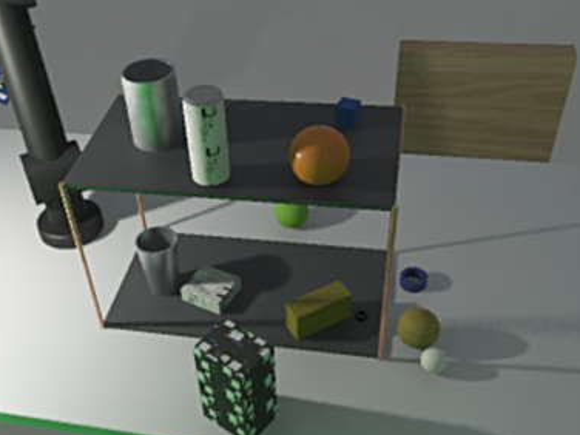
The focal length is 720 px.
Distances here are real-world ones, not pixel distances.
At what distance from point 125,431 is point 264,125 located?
1.694 ft

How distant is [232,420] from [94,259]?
496 millimetres

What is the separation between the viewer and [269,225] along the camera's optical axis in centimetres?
142.5

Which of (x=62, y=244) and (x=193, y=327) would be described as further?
(x=62, y=244)

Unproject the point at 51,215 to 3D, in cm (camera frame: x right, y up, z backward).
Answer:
(-46.3, 0.6, -136.4)

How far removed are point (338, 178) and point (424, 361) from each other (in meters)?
0.33

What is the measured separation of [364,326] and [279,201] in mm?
327

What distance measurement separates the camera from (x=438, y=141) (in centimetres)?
229.9

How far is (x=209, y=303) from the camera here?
1.22 metres

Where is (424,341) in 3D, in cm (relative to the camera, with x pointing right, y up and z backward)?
(21.1, -19.5, -113.4)

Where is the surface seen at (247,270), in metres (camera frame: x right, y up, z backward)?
(-0.078, -0.098, -1.312)

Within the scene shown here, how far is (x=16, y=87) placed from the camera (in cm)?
124.5

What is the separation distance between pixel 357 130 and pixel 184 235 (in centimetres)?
45.0

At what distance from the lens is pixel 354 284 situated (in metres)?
1.28

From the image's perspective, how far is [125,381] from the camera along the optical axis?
1124mm

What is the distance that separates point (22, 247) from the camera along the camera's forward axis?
138.9 cm

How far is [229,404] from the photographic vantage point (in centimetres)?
99.6

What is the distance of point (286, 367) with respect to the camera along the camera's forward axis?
114.3 centimetres

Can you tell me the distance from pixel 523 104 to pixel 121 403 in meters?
1.57
